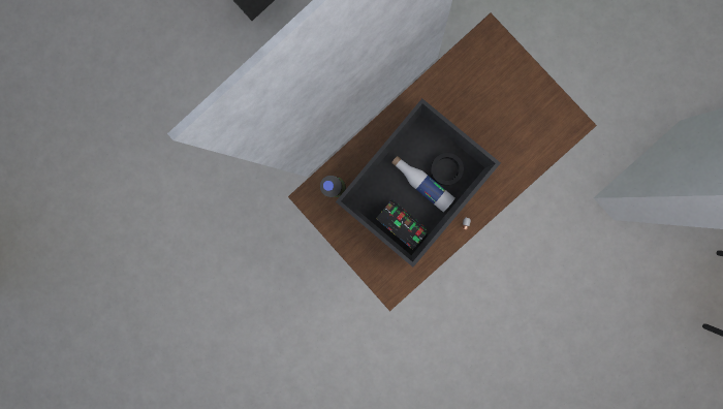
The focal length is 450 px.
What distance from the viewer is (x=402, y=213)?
4.565ft

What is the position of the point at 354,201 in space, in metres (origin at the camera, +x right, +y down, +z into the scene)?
(-0.022, -0.009, 1.503)

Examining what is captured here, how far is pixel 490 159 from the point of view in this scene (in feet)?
4.285

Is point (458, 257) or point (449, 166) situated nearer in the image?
point (449, 166)

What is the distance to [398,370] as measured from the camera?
2369 mm

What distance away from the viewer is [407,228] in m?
1.394

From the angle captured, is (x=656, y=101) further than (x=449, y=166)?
Yes

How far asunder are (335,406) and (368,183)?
1453mm

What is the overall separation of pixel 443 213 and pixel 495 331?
3.724 feet

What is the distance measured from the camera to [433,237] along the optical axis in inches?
52.21

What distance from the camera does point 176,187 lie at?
2.469m

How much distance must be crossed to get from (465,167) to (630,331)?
1515 millimetres

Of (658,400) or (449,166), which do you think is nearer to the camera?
(449,166)

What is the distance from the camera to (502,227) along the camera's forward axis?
2317mm

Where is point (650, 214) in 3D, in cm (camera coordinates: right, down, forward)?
(122.6, 4.2, 185.8)

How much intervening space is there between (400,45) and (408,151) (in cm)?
45.3

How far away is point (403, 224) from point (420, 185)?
0.141 m

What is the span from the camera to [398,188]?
1.490 metres

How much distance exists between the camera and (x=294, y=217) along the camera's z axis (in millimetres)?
2413

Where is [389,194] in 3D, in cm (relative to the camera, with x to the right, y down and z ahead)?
(9.5, -3.3, 149.3)

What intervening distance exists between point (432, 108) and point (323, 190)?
1.342ft
